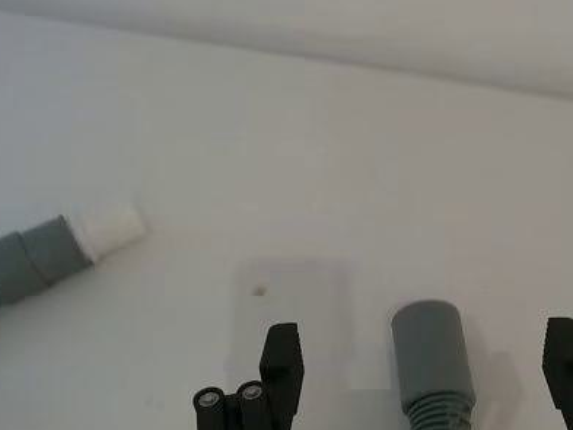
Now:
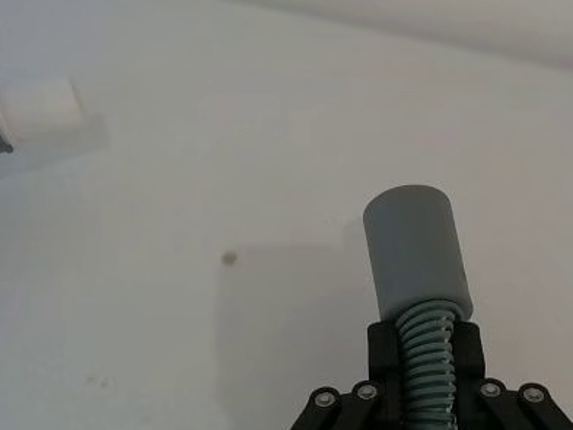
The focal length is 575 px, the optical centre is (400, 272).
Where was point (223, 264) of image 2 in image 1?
[253, 297]
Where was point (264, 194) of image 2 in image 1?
[282, 228]
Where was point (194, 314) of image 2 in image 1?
[229, 342]
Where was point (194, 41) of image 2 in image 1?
[207, 86]
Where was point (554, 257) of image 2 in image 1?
[548, 269]
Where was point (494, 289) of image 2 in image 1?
[495, 303]
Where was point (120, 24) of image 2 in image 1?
[138, 74]
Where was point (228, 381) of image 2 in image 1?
hidden
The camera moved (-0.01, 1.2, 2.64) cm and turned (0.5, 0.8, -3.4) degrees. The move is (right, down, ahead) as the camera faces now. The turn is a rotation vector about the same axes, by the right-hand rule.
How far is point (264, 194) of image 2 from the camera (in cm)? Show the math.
In image 1: (282, 228)
Lens distortion: small
Corrected for the turn = (282, 228) rotated by (-0.5, -0.8, 3.4) degrees = (276, 226)
Shift in y = 226 - 194 = 32 px
Pixels from centre = 226 - 272 = -46 px
Depth = (focal length · move down - pixels from centre · move ahead) / shift = (575 · 1.2 - (-46) · 2.64) / 32 = (690 - (-121.44)) / 32 = 811.44 / 32 = 25.4 cm
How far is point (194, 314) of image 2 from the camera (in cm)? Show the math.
In image 1: (229, 342)
Lens distortion: small
Corrected for the turn = (229, 342) rotated by (-0.5, -0.8, 3.4) degrees = (216, 337)
Shift in y = 337 - 314 = 23 px
Pixels from centre = 337 - 272 = 65 px
Depth = (focal length · move down - pixels from centre · move ahead) / shift = (575 · 1.2 - 65 · 2.64) / 23 = (690 - 171.6) / 23 = 518.4 / 23 = 22.5 cm
